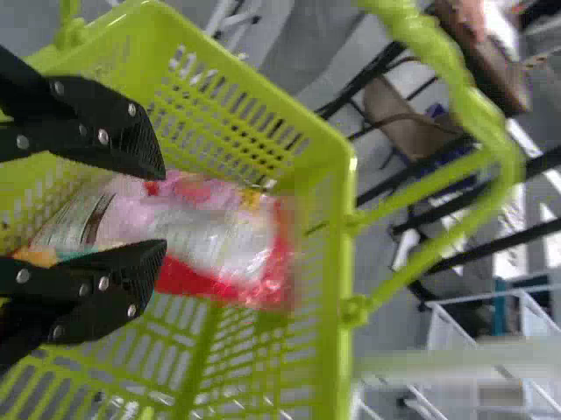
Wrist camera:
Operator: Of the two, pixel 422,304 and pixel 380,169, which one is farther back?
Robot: pixel 380,169
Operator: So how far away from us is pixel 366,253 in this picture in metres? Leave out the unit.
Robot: 1.81
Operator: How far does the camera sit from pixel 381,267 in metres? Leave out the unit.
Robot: 1.82
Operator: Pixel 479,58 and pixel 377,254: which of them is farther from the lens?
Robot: pixel 377,254
